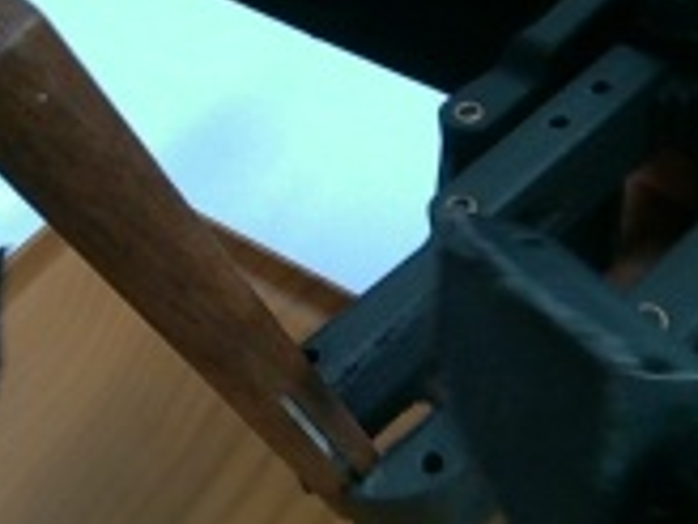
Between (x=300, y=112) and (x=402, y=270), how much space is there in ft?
0.938

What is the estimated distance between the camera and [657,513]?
0.270ft

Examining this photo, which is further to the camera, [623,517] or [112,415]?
[112,415]

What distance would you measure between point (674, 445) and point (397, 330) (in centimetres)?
7.7

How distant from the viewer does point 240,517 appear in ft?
0.834

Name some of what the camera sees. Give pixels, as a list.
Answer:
- brown wooden handle (100, 185)

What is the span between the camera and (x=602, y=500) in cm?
8.1

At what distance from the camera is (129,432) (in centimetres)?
26.0

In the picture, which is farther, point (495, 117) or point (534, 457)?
point (495, 117)

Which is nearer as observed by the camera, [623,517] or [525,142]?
[623,517]

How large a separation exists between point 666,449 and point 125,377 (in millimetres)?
215

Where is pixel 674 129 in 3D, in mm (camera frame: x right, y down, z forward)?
(58, -25, 187)

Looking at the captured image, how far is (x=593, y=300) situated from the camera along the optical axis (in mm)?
89

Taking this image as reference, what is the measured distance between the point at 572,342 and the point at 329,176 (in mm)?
327

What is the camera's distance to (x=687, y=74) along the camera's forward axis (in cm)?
18.4

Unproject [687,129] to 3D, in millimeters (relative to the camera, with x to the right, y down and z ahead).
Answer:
(60, -25, 187)

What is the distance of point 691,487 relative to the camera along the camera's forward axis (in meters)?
0.080

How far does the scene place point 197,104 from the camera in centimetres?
41.4
